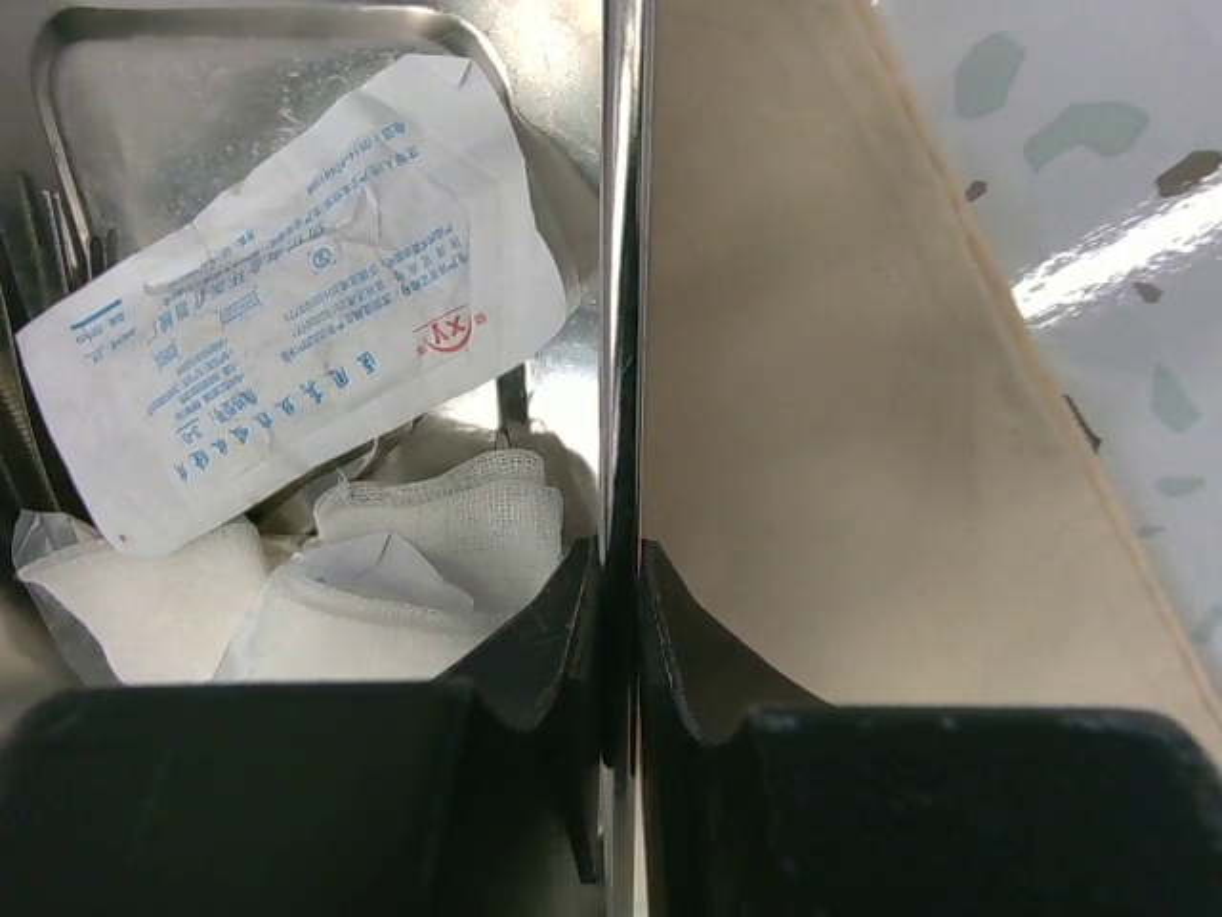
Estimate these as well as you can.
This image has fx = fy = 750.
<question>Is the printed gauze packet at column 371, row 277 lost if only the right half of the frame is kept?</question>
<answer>Yes</answer>
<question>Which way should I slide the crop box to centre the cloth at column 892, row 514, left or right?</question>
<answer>Right</answer>
